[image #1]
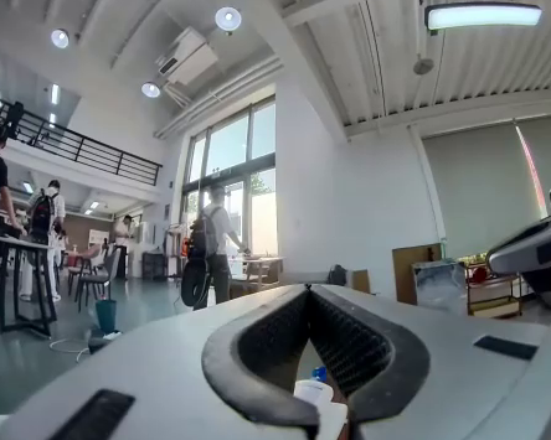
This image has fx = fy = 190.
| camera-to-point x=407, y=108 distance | 2.1 meters. |
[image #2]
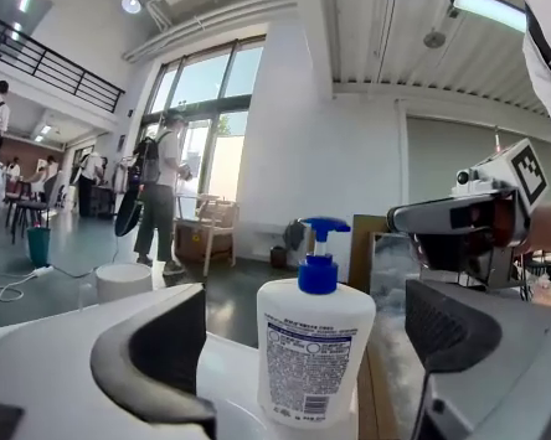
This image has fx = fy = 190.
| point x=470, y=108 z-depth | 1.6 meters. |
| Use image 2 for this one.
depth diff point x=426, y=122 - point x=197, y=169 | -1.4 meters. |
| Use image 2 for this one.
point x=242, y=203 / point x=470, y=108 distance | 4.0 meters. |
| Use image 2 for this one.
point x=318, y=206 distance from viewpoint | 2.5 meters. |
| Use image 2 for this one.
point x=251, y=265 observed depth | 2.4 meters. |
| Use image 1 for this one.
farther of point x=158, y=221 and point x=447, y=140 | Point x=158, y=221. |
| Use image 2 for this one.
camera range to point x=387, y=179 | 2.2 meters. |
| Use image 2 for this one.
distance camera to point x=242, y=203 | 2.9 meters. |
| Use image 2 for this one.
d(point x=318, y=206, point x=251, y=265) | 1.2 meters. |
